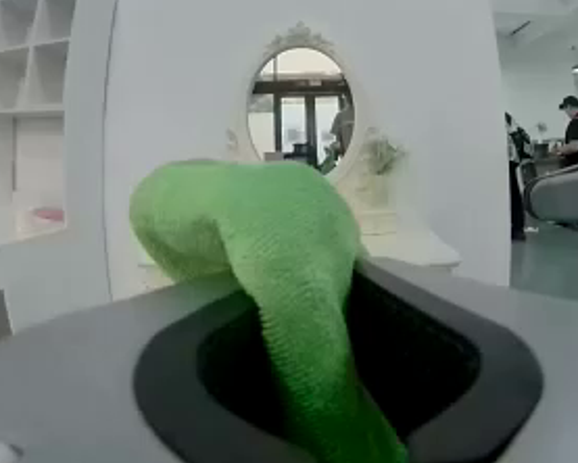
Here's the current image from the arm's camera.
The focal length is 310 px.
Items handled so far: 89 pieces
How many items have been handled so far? 89 pieces
How far back from the lens is the spot at pixel (71, 307) (cm)? Return JSON. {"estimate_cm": 141}
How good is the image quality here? It is somewhat soft and grainy, with the background looking a little blurry.
Please report the distance between the lens and the spot at pixel (435, 311). Give it in cm. Return JSON. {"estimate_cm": 8}
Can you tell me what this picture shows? A soft green fabric-like item hangs over a dark opening in a grey surface, with a white wall, an ornate oval mirror and a couple of people in the background.
Say the depth of the green cloth at (289, 307). Give it in cm. Return JSON. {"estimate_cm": 9}
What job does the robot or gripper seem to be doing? It seems to be handling a green cloth-like item at a dark opening, perhaps putting it in or taking it out.
What is the distance between the camera and the spot at pixel (499, 209) (cm)? Return JSON. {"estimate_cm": 129}
